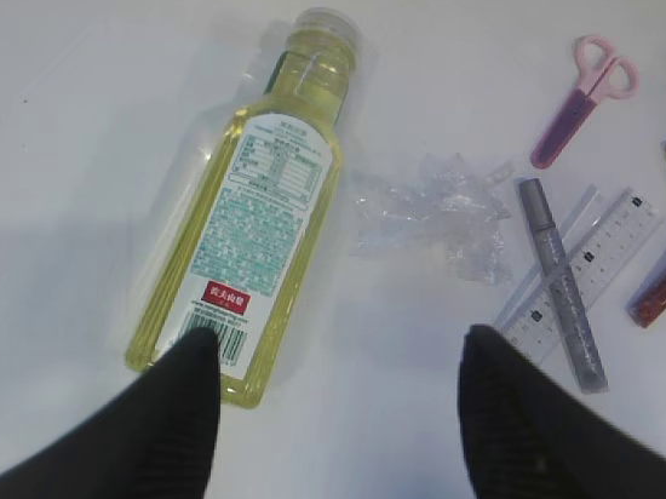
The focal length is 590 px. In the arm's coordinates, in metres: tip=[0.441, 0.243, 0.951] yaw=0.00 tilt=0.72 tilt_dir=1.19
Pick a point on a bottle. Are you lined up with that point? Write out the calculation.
Bottle: pixel (258, 224)
Spot straight below the gripper: (237, 386)
Gap right in the picture ≈ 0.005 m
Gap up in the picture ≈ 0.066 m
Picture right, in the arm's axes = (cos(yaw), sin(yaw)) = (cos(0.00), sin(0.00)) = (1.000, 0.000)
Picture up, in the arm's axes = (-sin(yaw), cos(yaw)) = (0.000, 1.000)
Move = gap right × picture right + gap up × picture up = 0.005 × (1.000, 0.000) + 0.066 × (0.000, 1.000) = (0.005, 0.066) m
Target = tip + move = (0.441, 0.243) + (0.005, 0.066) = (0.446, 0.309) m
Distance to move = √(0.005² + 0.066²) = 0.066 m
Lined up (within 0.02 m)? 0.066 ≥ 0.02, so no
